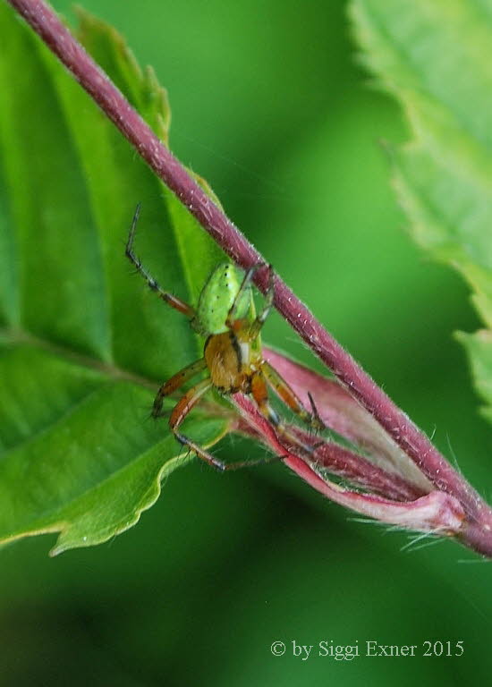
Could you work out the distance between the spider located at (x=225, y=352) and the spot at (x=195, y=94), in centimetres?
3.0 centimetres
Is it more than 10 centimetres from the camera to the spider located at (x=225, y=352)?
no
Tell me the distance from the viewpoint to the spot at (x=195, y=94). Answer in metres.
0.078 metres
